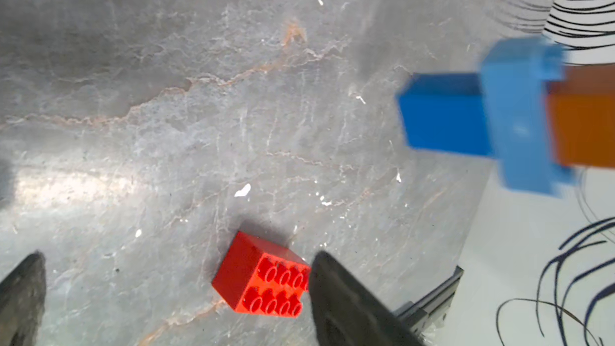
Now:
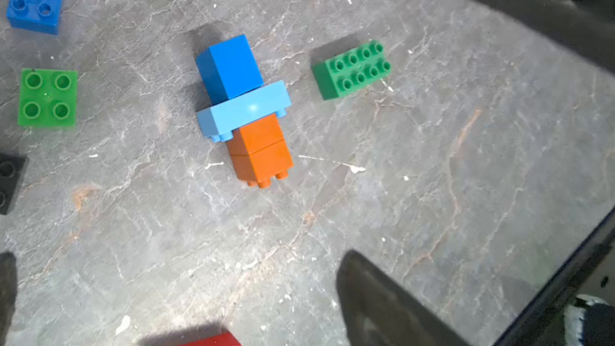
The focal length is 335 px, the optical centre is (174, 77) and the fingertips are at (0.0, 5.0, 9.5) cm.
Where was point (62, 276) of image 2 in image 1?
[235, 102]
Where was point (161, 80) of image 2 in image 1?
out of view
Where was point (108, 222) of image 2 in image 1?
[290, 81]
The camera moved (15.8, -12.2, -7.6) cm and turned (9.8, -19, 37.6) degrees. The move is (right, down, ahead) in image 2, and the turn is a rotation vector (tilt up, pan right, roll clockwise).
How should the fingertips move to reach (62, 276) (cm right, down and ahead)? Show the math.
In image 1: (235, 102)
Lens distortion: small
Without the rotation = (235, 102) rotated by (-9.8, 19, -37.6) degrees = (379, 76)
Parallax in x = 379 - 62 = 317 px
Pixels from centre = 379 - 174 = 205 px
Depth = (focal length * move right - pixels from centre * move ahead) / parallax = (335 * 15.8 - 205 * (-7.6)) / 317 = (5293 - (-1558)) / 317 = 6851 / 317 = 21.6 cm
Right of the camera: about -7.2 cm
Down from the camera: about 12.0 cm
From the fingertips = (right, down, depth) - fingertips = (-7.2, 12.0, 21.6) - (0.0, 5.0, 9.5) = (-7.2, 7.0, 12.1) cm
If I closed now, would that point be between the fingertips? no
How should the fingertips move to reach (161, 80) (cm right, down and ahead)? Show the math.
In image 1: out of view, so can't triangulate
Depth by eye: about 26.0 cm
Right of the camera = (x - centre x) * depth / focal length = (161 - 174) * 26.0 / 335 = -1.0 cm
Down from the camera = (y - centre y) * depth / focal length = (80 - 77) * 26.0 / 335 = 0.2 cm
From the fingertips = (right, down, depth) - fingertips = (-1.0, 0.2, 26.0) - (0.0, 5.0, 9.5) = (-1.0, -4.8, 16.5) cm
If I closed now, would that point be between the fingertips? no
